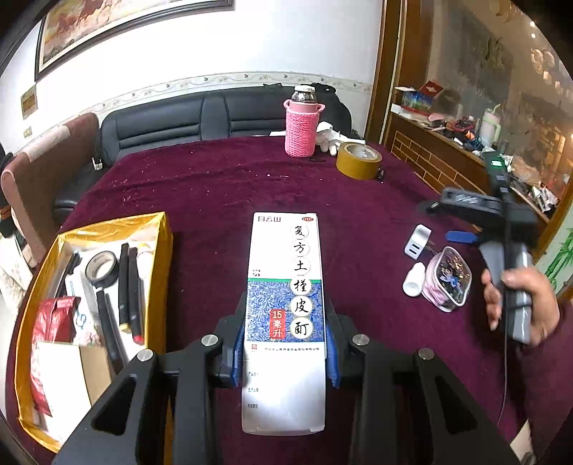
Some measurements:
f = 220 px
(1) The medicine box — depth? In cm, please. Leave out the unit.
Solution: 9
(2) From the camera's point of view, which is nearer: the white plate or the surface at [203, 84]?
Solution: Not in view.
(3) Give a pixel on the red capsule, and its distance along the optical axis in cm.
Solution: Not in view.
(4) the depth at the gold tray? In cm, please. Leave out the unit.
Solution: 26
(5) the depth at the surface at [120, 277]? In cm, please. Leave out the unit.
Solution: 22
